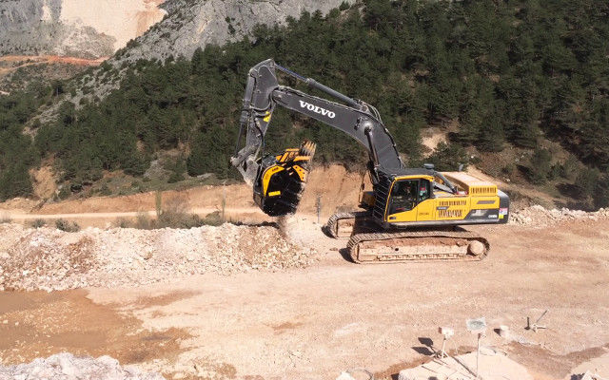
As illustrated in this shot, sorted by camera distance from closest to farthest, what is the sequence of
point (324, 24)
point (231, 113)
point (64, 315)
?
point (64, 315) → point (231, 113) → point (324, 24)

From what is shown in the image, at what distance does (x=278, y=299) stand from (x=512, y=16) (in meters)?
36.2

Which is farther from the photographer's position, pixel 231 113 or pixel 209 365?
pixel 231 113

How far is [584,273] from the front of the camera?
623 inches

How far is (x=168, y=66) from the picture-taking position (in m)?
45.7

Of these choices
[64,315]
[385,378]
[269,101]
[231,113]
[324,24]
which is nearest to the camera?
[385,378]

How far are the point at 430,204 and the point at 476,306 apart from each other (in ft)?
11.2

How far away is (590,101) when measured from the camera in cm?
3259

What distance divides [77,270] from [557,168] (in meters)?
24.2

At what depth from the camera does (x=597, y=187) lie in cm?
2658

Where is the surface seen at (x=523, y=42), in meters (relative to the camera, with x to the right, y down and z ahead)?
(14.63, -9.87, 36.84)

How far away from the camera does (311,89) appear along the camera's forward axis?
1270 inches

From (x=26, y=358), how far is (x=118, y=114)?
102 feet

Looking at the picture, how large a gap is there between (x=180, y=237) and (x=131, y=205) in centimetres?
1367

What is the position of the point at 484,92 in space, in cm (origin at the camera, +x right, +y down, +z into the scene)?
(1100, -595, 3369)

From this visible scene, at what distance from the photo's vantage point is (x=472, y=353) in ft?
36.4

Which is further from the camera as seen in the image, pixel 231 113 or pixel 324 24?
pixel 324 24

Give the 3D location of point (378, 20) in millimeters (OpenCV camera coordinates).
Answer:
(5821, -13406, 43594)

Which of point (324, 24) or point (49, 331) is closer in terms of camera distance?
point (49, 331)

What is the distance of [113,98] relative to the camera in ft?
143

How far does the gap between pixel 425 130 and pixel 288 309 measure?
22074mm

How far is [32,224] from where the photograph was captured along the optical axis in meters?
23.5

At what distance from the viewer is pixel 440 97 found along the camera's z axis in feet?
110
